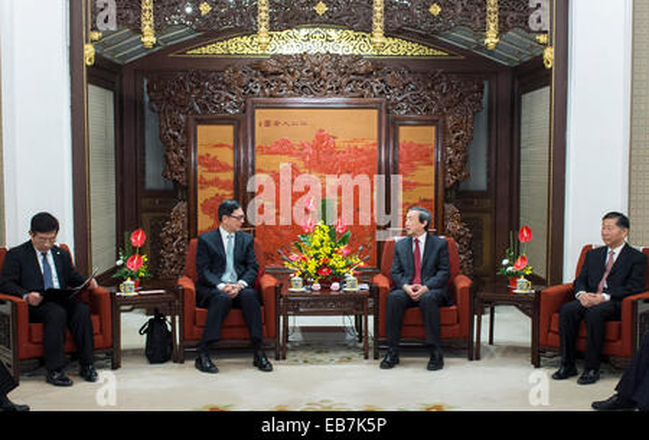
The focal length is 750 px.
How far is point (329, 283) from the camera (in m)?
5.383
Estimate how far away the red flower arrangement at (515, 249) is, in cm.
526.6
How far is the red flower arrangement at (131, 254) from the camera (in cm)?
515.8
